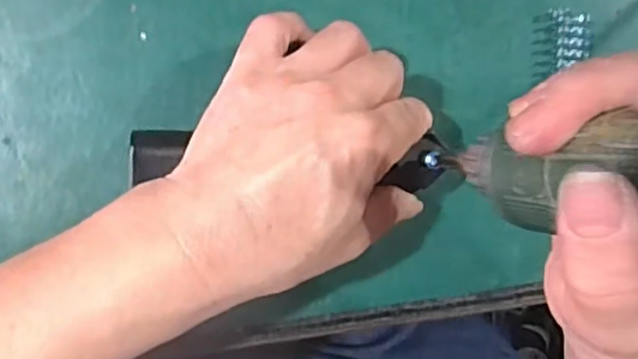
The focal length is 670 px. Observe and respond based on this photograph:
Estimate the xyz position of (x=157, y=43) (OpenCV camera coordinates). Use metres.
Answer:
(-0.081, -0.068, 0.335)

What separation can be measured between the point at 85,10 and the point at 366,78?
0.15 m

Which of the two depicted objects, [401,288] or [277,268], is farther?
[401,288]

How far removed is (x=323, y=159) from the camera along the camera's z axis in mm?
253

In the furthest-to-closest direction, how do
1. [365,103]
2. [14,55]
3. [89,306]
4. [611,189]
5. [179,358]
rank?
[179,358]
[14,55]
[365,103]
[89,306]
[611,189]

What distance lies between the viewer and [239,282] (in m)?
0.25

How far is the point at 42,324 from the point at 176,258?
0.05m

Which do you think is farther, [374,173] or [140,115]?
[140,115]

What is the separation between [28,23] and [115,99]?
0.06m

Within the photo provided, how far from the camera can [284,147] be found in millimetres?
256

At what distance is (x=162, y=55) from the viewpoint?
335mm

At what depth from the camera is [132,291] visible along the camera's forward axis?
243 mm

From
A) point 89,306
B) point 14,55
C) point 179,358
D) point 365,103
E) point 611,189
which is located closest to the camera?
point 611,189

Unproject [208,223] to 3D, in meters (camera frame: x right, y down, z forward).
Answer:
(-0.041, 0.016, 0.250)

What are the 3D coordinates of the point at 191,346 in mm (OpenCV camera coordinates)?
(-63, 82, 337)

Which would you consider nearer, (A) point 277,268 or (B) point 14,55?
(A) point 277,268

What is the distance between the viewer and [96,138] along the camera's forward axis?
335 mm

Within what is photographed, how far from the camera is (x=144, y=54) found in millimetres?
335

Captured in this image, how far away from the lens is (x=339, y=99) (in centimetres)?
26.2

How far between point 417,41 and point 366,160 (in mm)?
117

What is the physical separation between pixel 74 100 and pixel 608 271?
26.7 centimetres

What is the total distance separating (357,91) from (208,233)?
3.23 inches

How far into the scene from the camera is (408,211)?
315mm
